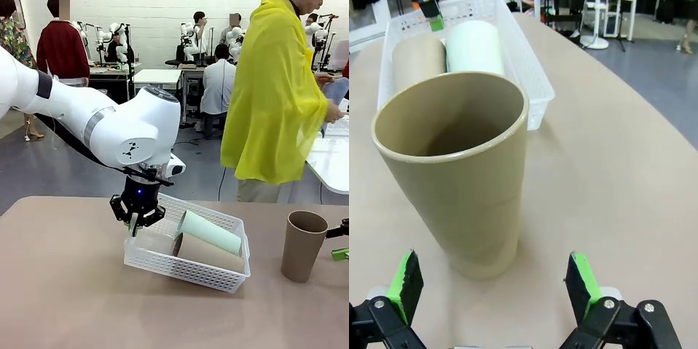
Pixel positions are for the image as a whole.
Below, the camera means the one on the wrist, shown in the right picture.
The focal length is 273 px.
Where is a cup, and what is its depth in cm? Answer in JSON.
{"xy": [455, 174], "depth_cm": 12.3}
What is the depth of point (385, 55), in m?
0.367
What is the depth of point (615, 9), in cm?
262.5
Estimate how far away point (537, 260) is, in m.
0.243
